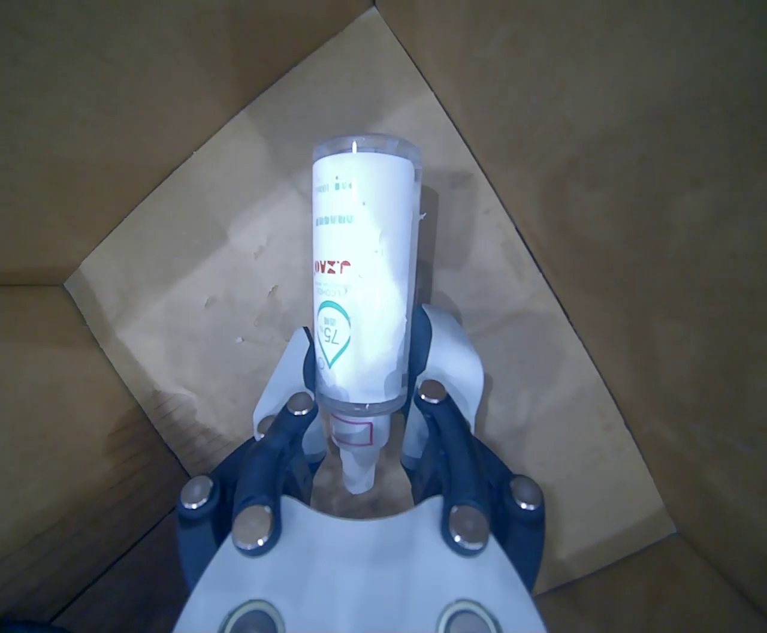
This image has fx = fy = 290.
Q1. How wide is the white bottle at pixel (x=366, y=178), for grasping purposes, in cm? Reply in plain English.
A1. In reality, the white bottle at pixel (x=366, y=178) is 3.5 cm wide.

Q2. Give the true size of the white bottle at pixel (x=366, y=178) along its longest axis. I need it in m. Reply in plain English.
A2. From one end to the other, the white bottle at pixel (x=366, y=178) is roughly 0.132 m.

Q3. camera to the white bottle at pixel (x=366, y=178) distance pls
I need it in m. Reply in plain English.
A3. From where the picture was taken, the white bottle at pixel (x=366, y=178) is about 0.087 m away.

